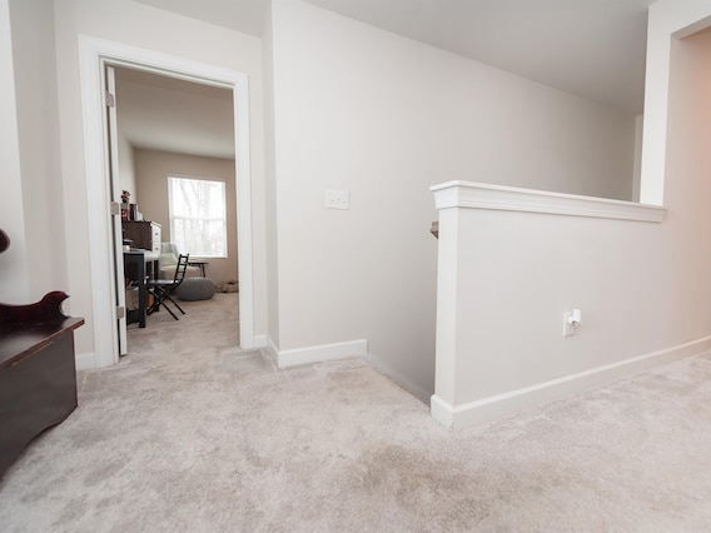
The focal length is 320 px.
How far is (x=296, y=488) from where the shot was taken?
103 cm

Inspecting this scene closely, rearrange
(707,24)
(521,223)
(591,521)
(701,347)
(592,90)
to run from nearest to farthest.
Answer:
(591,521) < (521,223) < (707,24) < (701,347) < (592,90)

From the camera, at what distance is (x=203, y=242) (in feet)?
22.3

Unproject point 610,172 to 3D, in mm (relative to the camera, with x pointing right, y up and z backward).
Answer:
(3082, 1139, -3757)

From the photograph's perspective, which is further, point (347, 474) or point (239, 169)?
point (239, 169)

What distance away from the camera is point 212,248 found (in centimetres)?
686

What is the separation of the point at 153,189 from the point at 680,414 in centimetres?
751

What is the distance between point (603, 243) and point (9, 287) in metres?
3.01

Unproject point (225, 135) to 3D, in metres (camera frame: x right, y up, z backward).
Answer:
(-2.05, 2.09, -5.30)

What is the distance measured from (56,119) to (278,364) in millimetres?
1949

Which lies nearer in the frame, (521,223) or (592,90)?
(521,223)

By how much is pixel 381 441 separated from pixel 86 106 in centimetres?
251

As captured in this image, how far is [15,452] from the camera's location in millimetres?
1168

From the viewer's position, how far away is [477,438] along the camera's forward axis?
49.7 inches

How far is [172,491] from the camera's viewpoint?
1038mm

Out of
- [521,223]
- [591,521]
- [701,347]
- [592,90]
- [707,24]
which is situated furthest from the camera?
[592,90]

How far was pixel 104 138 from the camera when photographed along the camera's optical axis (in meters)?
2.11

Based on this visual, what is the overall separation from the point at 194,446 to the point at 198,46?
7.98ft

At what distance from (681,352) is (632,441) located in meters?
1.39

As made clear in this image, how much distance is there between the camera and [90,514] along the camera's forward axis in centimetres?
96

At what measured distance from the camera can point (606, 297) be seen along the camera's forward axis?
170 centimetres

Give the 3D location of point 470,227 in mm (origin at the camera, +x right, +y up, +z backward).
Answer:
(466, 159, -1287)

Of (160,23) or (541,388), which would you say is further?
(160,23)
